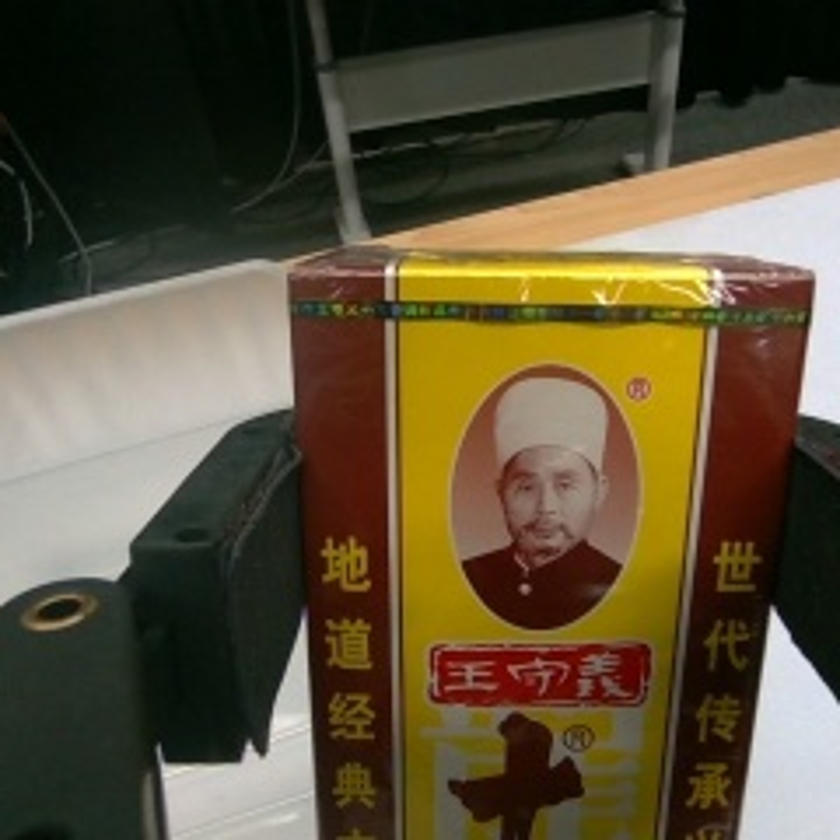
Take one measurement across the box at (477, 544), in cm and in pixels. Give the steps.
Actual span ≈ 5.5 cm
Edge pixels: (306, 544), (778, 544)
Span in pixels = 778 − 306 = 472 px
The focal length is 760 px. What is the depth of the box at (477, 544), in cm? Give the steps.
Distance from the camera = focal length × actual span / span in pixels = 760 × 5.5 / 472 = 8.9 cm
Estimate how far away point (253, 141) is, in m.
1.64
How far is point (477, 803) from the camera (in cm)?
9.5
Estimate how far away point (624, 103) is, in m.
1.87
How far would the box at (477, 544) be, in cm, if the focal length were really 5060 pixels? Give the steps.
Distance from the camera = focal length × actual span / span in pixels = 5060 × 5.5 / 472 = 59.0 cm
